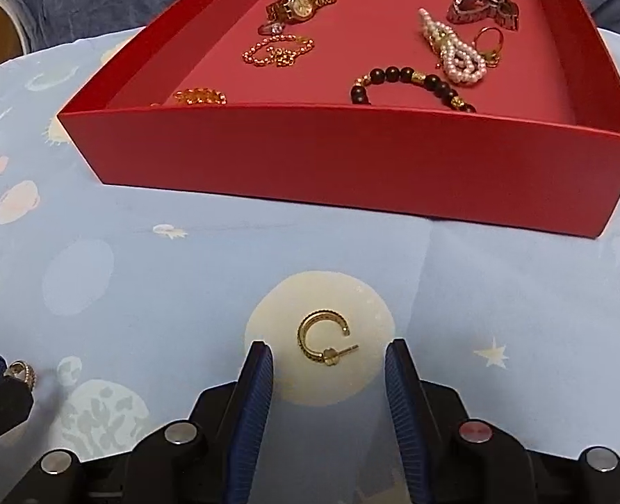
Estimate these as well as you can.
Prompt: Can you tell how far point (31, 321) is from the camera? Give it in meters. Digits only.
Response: 0.167

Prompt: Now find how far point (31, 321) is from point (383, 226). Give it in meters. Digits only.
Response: 0.164

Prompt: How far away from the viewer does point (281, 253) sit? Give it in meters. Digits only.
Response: 0.164

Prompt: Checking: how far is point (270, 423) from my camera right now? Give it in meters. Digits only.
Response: 0.127

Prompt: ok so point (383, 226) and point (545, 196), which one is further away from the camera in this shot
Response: point (383, 226)

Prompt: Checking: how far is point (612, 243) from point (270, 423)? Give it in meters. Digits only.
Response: 0.141

